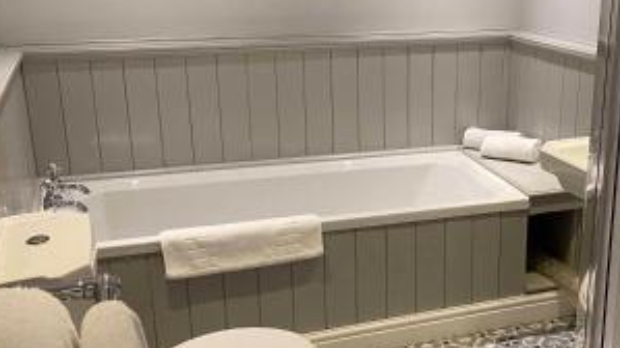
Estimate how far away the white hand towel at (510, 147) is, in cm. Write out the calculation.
Opposite edges: (480, 144), (540, 152)
Real size: about 28.1 cm
Apparent size = sqrt((540 - 480)^2 + (152 - 144)^2) = 61 px
Focal length: about 780 px
Distance = focal length * real size / apparent size = 780 * 28.1 / 61 = 359.3 cm
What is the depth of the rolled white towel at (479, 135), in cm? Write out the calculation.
Opposite edges: (464, 129), (519, 135)
Real size: about 27.4 cm
Apparent size = sqrt((519 - 464)^2 + (135 - 129)^2) = 55 px
Distance = focal length * real size / apparent size = 780 * 27.4 / 55 = 388.6 cm
